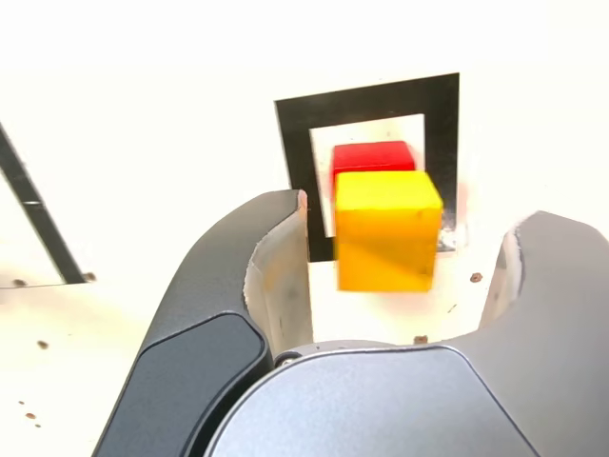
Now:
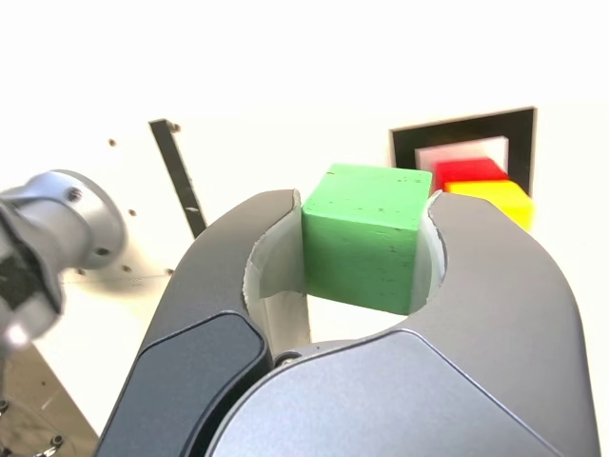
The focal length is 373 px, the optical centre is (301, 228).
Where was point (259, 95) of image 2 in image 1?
[96, 48]
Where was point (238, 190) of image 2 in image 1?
[88, 180]
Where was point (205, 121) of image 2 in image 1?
[28, 83]
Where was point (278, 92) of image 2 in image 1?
[121, 45]
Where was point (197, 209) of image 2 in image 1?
[38, 203]
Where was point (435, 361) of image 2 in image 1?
on the gripper
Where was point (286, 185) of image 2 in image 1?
[149, 174]
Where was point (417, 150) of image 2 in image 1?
[312, 131]
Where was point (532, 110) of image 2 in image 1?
[457, 76]
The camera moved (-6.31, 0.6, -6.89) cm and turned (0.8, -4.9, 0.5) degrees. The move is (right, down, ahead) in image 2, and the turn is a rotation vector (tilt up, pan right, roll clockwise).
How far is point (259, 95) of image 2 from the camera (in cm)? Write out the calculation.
Same point in image 1: (96, 48)
Lens distortion: small
Corrected for the turn = (96, 48) rotated by (-0.8, 4.9, -0.5) degrees = (135, 63)
Shift in x = 135 − 259 = -124 px
Pixels from centre = 135 − 301 = -166 px
Depth = (focal length × move right − pixels from centre × move ahead) ÷ shift = (373 × (-6.31) − (-166) × (-6.89)) ÷ (-124) = (-2353.63 − 1143.74) ÷ (-124) = -3497.37 ÷ (-124) = 28.2 cm
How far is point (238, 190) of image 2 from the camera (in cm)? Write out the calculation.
Same point in image 1: (88, 180)
Lens distortion: small
Corrected for the turn = (88, 180) rotated by (-0.8, 4.9, -0.5) degrees = (128, 189)
Shift in x = 128 − 238 = -110 px
Pixels from centre = 128 − 301 = -173 px
Depth = (focal length × move right − pixels from centre × move ahead) ÷ shift = (373 × (-6.31) − (-173) × (-6.89)) ÷ (-110) = (-2353.63 − 1191.97) ÷ (-110) = -3545.6 ÷ (-110) = 32.2 cm
